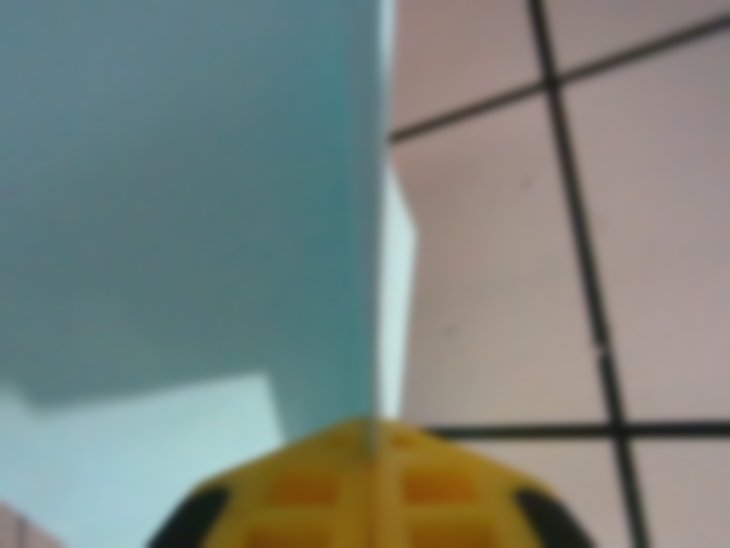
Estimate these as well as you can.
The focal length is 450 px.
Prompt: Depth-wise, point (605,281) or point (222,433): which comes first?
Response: Point (605,281)

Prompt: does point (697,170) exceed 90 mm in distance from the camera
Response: Yes

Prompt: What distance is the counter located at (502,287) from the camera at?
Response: 135 mm

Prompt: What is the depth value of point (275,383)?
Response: 142 mm

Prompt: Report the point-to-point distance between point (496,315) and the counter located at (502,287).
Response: 9 mm

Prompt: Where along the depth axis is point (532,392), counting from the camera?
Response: 128 mm

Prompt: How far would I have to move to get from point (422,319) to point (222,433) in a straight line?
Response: 74 mm

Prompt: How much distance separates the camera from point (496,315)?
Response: 135 mm

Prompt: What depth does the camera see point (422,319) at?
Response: 147 mm

